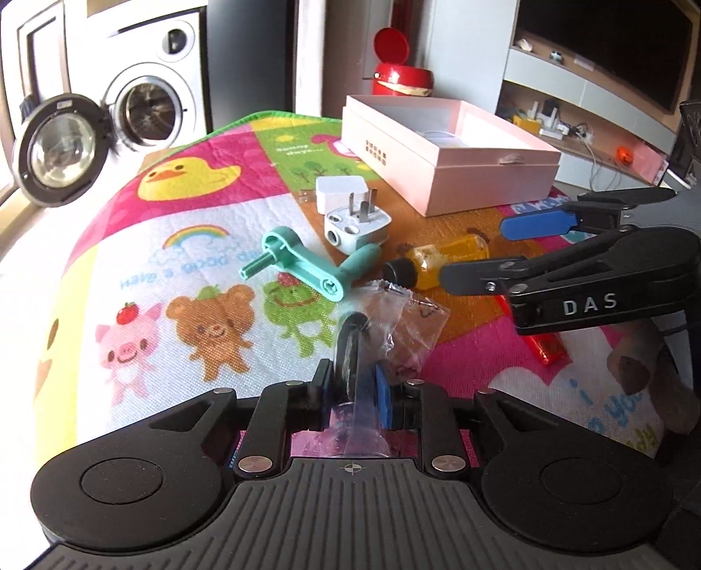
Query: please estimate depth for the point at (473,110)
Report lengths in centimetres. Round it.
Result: Estimated at 41 cm.
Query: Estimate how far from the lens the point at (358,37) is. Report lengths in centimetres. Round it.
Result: About 112 cm from the camera.
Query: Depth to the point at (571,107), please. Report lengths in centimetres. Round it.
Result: Its depth is about 168 cm.
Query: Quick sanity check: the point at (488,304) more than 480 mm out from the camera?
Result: No
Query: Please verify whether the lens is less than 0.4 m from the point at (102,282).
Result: Yes
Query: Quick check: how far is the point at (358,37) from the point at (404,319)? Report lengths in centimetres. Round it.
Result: It's about 147 cm.
